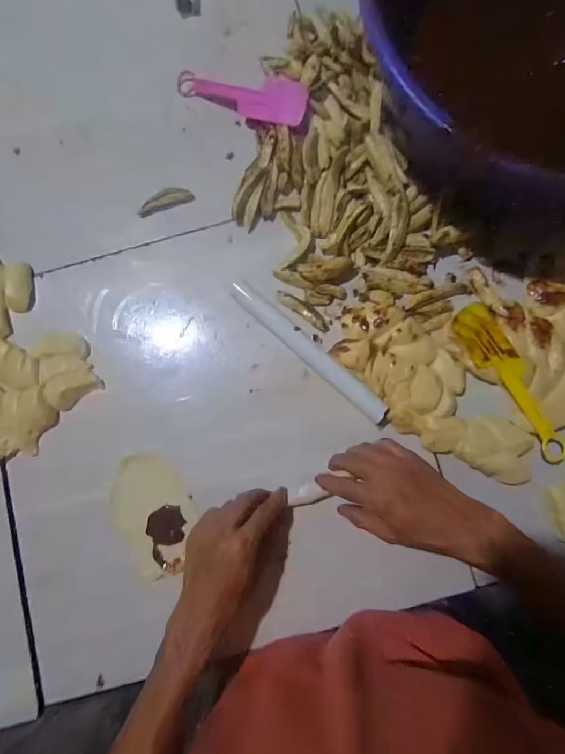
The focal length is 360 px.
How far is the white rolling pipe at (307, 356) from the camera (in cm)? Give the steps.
Edges: (232, 284), (386, 420)
True size ≈ 24.9 cm
Size in the image = √((386 - 232)² + (420 - 284)²) = 205 px
Depth = focal length × true size / size in the image = 360 × 24.9 / 205 = 43.7 cm
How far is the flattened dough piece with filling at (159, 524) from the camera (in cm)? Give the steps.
Edges: (123, 459), (181, 573)
True size ≈ 15.2 cm
Size in the image = √((181 - 123)² + (573 - 459)²) = 128 px
Depth = focal length × true size / size in the image = 360 × 15.2 / 128 = 42.8 cm
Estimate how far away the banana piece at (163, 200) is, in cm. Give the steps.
Edges: (137, 213), (194, 195)
True size ≈ 7.7 cm
Size in the image = √((194 - 137)² + (213 - 195)²) = 60 px
Depth = focal length × true size / size in the image = 360 × 7.7 / 60 = 46.2 cm
